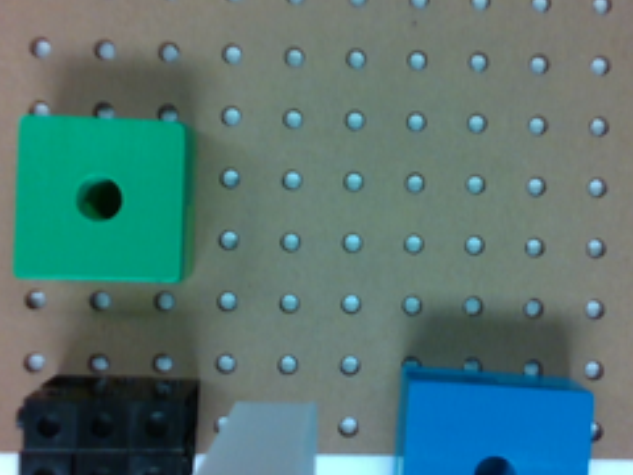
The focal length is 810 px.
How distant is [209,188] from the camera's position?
33.3 cm

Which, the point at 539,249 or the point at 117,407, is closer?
the point at 117,407

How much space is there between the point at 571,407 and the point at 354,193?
0.12 m

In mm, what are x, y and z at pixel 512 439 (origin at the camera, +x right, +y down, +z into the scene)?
(74, 76, 304)

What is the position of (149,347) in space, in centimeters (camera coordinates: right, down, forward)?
(-6.8, 4.4, 33.5)

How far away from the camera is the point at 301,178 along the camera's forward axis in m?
0.33

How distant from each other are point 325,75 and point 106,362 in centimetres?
14.8

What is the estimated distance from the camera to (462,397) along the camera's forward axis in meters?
0.30

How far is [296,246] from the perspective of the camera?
13.19 inches

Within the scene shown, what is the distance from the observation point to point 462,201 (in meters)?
0.33

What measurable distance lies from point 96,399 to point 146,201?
73 millimetres

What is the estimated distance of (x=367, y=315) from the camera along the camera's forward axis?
334 mm

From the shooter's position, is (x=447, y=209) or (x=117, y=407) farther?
(x=447, y=209)

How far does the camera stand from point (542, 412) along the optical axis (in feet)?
0.99

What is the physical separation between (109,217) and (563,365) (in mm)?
193

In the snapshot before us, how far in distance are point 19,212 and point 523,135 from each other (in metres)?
0.20

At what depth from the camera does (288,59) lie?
13.11 inches

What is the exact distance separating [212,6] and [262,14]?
2.1cm

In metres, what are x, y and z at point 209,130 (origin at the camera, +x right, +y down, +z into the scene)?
(-0.044, -0.044, 0.333)

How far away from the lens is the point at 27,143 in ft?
0.99
